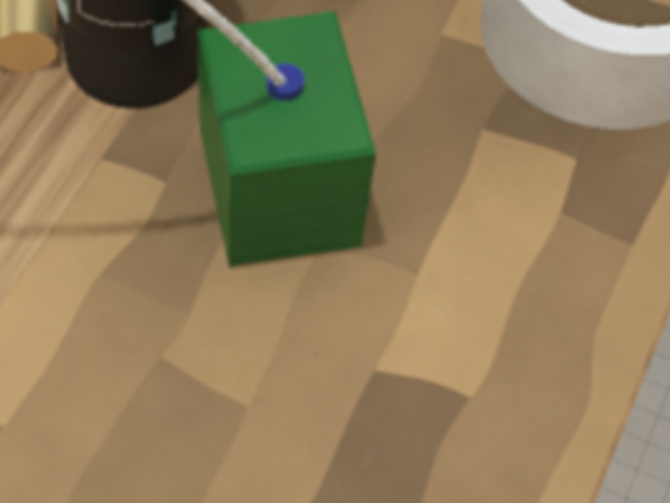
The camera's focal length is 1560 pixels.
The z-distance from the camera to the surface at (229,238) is 580 mm.
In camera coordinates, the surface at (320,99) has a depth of 560 mm.
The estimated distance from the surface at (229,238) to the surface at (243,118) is 50 mm.
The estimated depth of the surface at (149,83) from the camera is 622 mm.
